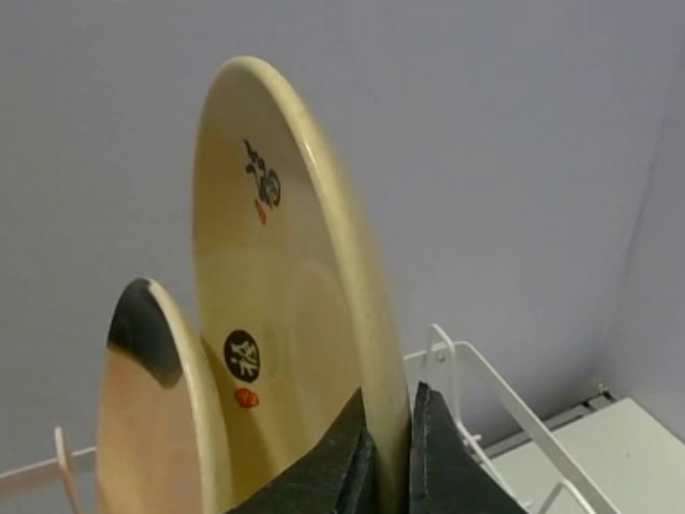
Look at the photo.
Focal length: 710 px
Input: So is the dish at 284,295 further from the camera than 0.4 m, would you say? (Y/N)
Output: N
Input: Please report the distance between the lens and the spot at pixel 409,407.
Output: 0.120 m
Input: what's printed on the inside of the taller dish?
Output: it has dark character-like markings with small red marks beside them.
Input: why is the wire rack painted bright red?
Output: it isn't red, it's white
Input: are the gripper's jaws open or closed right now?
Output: closed on the dish's rim
